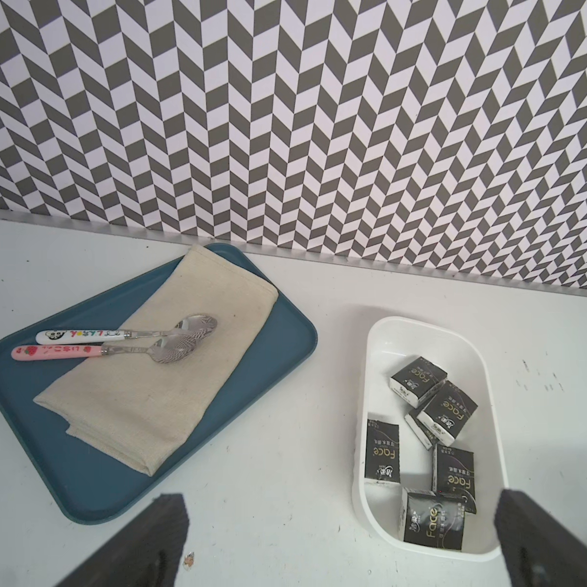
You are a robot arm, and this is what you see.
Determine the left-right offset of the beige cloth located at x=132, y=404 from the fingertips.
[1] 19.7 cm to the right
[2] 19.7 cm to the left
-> [2] 19.7 cm to the left
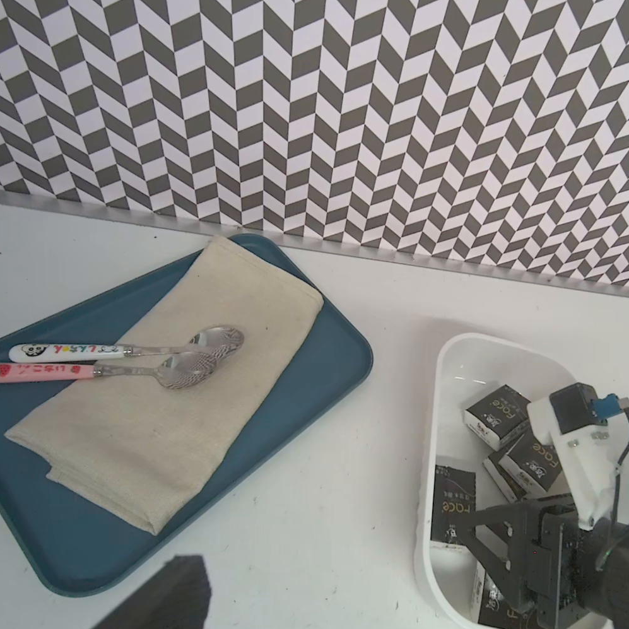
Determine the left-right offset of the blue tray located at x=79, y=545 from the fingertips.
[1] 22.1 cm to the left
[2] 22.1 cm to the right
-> [1] 22.1 cm to the left
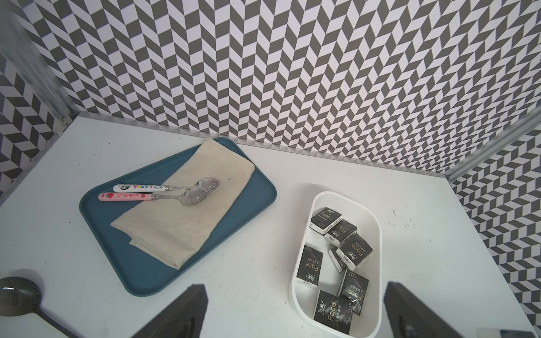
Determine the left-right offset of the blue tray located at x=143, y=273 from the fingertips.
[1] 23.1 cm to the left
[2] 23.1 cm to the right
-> [1] 23.1 cm to the left
